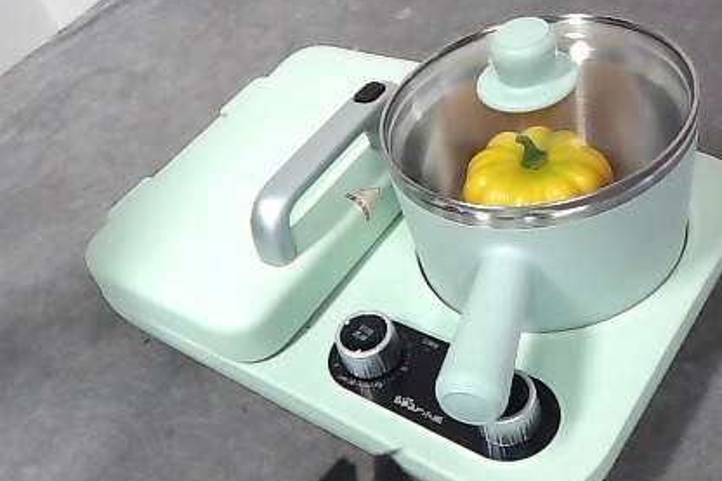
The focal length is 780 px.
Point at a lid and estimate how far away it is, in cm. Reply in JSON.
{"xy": [608, 80], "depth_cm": 42.0}
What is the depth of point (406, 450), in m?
0.391
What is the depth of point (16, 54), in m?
1.564
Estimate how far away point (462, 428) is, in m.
0.388
